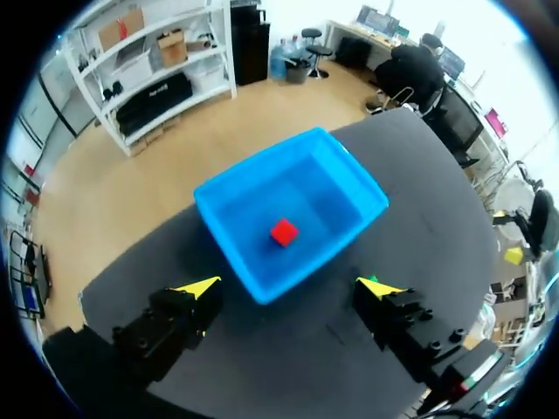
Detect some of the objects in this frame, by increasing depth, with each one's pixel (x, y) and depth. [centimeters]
1. red cube: [284, 232], 24.9 cm
2. blue plastic bin: [309, 179], 31.8 cm
3. white plastic box: [208, 74], 106.1 cm
4. white metal shelf: [196, 99], 117.6 cm
5. black trash bin: [297, 70], 139.1 cm
6. blue water bottle: [278, 70], 148.0 cm

